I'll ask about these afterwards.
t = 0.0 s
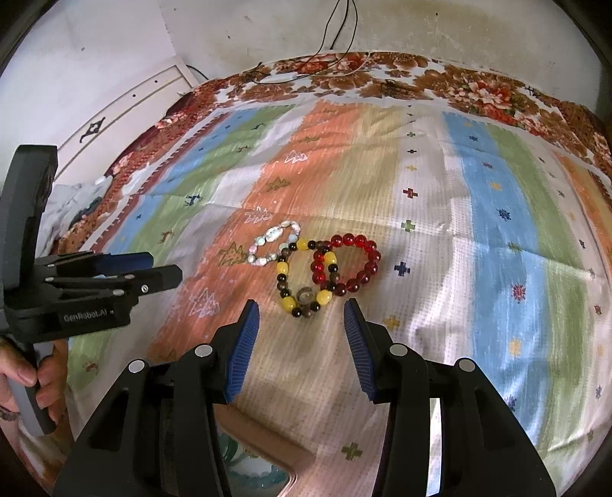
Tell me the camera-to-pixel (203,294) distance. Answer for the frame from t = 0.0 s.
24.8 cm.
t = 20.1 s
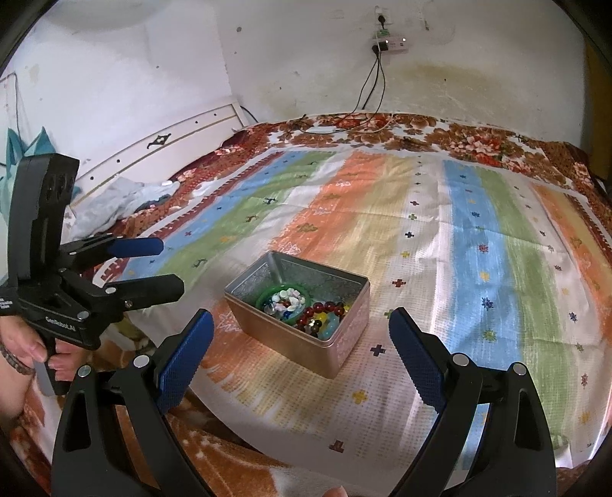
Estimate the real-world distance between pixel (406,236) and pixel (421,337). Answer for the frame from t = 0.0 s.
11.2 cm.
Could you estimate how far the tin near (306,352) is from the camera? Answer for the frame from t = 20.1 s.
20.7 cm.
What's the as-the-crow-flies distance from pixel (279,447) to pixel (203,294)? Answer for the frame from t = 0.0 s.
18.1 cm.
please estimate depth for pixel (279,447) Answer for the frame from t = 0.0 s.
13.9 cm.
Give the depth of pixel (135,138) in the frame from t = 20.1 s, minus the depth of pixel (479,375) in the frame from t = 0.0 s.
72.4 cm.
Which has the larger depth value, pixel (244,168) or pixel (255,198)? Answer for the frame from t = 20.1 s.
Pixel (244,168).
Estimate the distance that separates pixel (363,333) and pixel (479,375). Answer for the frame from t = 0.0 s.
5.0 cm.
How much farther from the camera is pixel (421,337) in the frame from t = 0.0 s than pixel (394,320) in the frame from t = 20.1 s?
7.1 cm.
